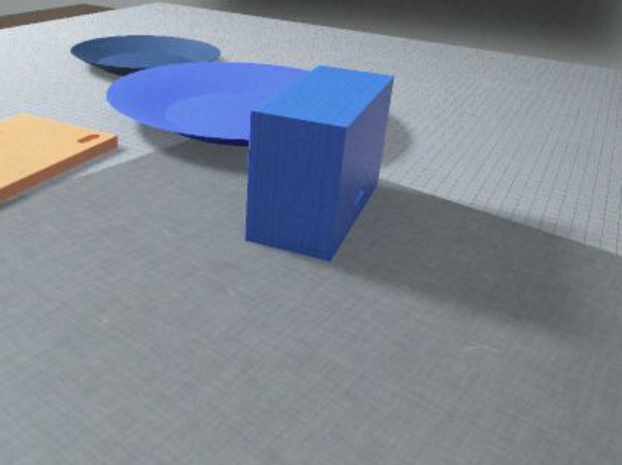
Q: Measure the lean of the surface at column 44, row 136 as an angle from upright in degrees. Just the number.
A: 90
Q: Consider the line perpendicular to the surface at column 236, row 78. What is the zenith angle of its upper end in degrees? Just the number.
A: 23
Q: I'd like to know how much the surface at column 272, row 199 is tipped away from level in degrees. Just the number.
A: 90
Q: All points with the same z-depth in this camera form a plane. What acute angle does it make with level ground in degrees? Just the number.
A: 62
